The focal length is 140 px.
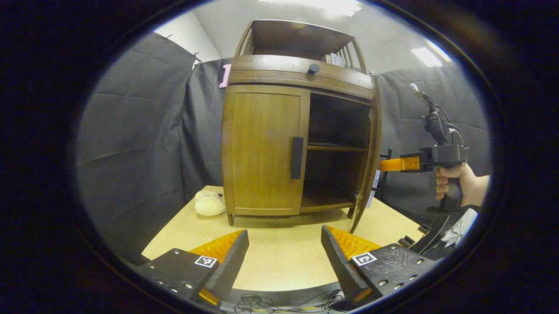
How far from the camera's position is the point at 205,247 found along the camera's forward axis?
0.279 feet

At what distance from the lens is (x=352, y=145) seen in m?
0.617

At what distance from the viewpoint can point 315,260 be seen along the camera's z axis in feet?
1.083

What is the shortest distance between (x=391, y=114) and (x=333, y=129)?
0.698 m

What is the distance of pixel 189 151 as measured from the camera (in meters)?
1.033

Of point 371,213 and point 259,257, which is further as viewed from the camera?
point 371,213

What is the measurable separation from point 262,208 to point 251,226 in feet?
0.388

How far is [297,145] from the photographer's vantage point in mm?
440

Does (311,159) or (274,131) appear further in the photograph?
(311,159)

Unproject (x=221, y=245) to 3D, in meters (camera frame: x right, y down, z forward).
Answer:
(-0.053, 0.091, 0.096)

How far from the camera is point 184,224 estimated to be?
1.398 feet

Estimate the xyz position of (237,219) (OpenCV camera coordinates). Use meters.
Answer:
(-0.190, 0.316, 0.561)

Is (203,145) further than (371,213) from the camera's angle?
Yes

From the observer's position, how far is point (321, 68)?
40.0 centimetres

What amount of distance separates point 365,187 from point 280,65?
0.567 metres

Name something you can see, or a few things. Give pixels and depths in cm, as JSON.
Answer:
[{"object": "shoe cabinet", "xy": [279, 74], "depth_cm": 39.3}, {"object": "bench", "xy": [279, 257], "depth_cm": 34.8}]

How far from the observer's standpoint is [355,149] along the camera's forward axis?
508 mm

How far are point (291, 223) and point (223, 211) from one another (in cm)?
32.7
